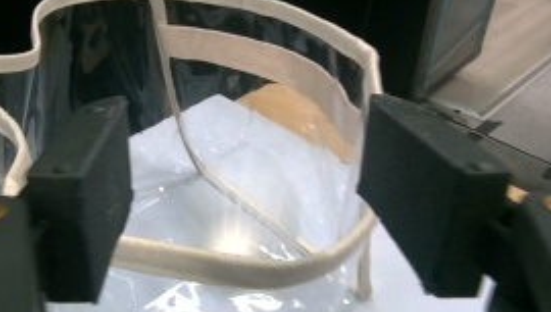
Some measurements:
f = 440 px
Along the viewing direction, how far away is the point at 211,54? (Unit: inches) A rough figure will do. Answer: Roughly 13 in
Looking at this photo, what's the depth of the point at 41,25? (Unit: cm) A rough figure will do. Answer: Roughly 29 cm
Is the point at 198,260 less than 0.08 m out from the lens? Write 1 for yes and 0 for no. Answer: 0
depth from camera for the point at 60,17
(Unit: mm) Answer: Roughly 306 mm
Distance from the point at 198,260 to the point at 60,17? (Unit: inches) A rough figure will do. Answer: Roughly 11 in
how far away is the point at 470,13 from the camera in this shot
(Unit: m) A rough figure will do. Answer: Roughly 1.76 m
